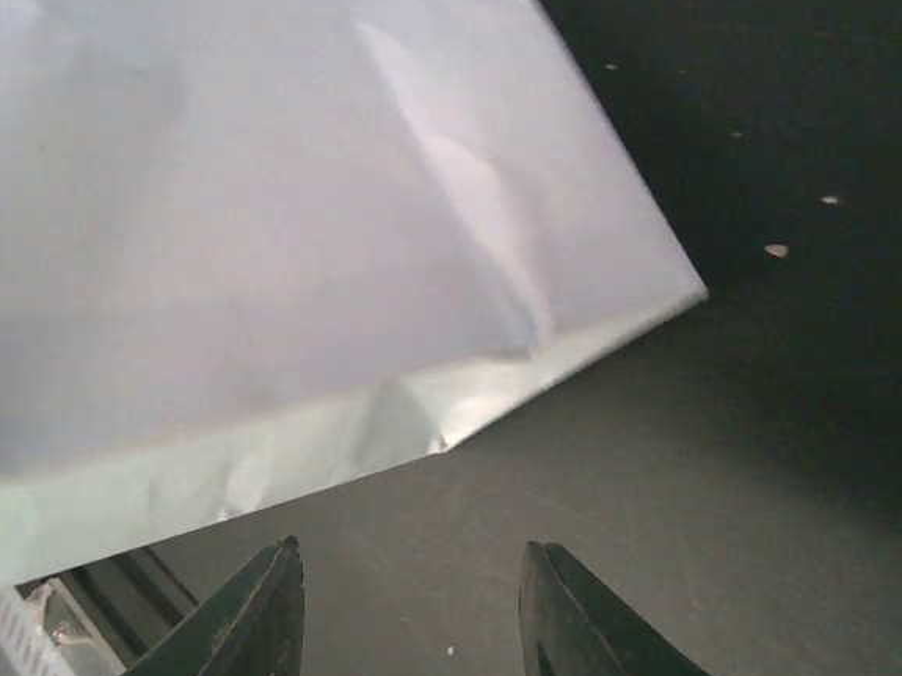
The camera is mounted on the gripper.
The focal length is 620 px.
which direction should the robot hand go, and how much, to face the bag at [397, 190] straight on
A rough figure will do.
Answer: 0 centimeters to the left and 5 centimeters up
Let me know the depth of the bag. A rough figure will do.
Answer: Approx. 12 centimeters
